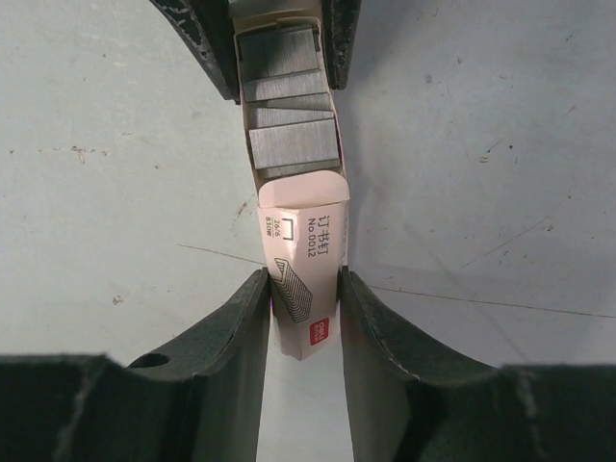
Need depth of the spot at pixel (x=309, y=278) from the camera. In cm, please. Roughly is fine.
Approx. 14 cm
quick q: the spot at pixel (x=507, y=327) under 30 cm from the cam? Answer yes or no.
Yes
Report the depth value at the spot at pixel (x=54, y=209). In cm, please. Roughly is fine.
Approx. 15 cm
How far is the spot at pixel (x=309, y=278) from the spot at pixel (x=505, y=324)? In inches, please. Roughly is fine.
Approx. 3 in
